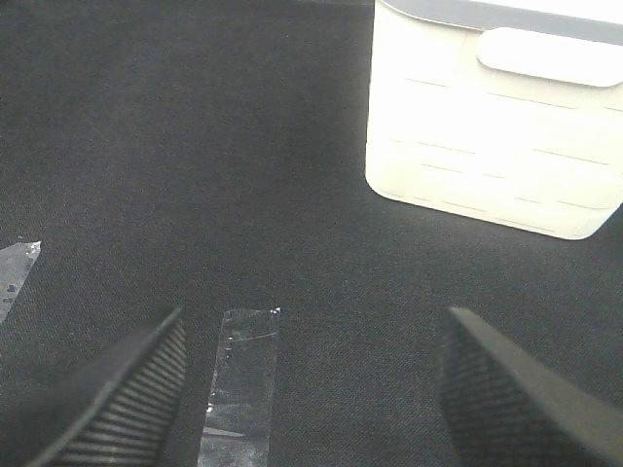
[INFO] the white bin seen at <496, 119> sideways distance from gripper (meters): right: 0.135
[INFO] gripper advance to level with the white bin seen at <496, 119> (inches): 9.5
